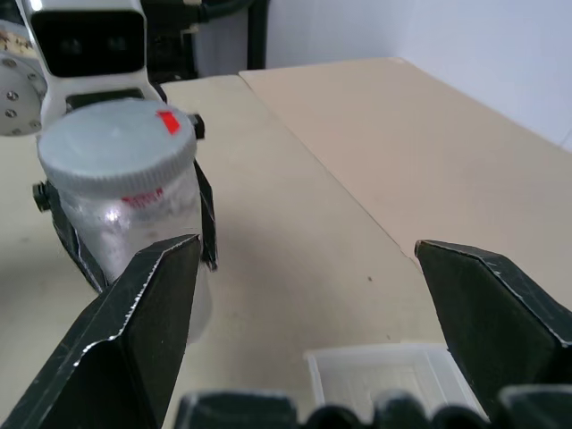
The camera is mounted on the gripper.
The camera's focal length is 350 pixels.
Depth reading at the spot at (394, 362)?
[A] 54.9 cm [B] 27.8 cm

[B] 27.8 cm

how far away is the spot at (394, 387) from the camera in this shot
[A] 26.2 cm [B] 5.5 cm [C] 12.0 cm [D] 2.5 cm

[A] 26.2 cm

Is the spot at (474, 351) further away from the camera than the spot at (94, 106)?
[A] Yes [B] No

[B] No

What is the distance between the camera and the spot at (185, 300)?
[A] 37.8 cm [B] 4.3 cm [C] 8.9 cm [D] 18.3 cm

[C] 8.9 cm

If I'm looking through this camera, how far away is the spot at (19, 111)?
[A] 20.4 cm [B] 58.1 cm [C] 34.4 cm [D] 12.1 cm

[A] 20.4 cm

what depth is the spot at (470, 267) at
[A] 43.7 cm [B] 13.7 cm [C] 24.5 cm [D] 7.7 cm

[D] 7.7 cm

